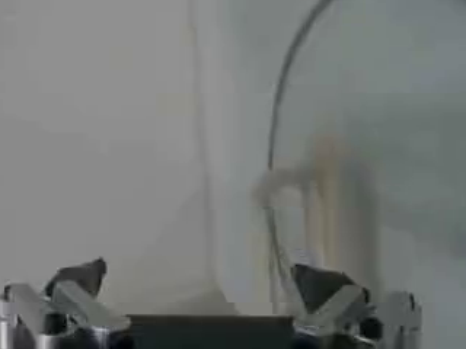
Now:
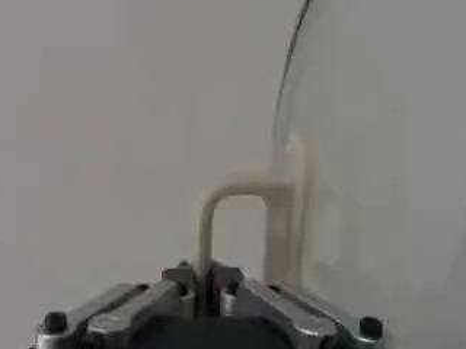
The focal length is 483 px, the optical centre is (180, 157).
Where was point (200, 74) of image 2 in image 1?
out of view
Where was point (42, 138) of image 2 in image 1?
out of view
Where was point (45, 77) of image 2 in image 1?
out of view
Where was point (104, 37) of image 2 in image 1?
out of view
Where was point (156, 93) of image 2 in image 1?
out of view
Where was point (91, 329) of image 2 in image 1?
on the gripper
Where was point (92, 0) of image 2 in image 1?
out of view
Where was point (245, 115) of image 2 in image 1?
out of view
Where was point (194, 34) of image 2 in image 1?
out of view
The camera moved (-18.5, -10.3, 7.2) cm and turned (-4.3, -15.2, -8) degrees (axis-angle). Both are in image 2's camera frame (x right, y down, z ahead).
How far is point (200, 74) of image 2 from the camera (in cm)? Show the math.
Match in image 1: out of view, so can't triangulate
Depth by eye ≈ 57.7 cm
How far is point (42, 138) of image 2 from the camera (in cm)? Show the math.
Match in image 1: out of view, so can't triangulate
Depth by eye ≈ 61.8 cm
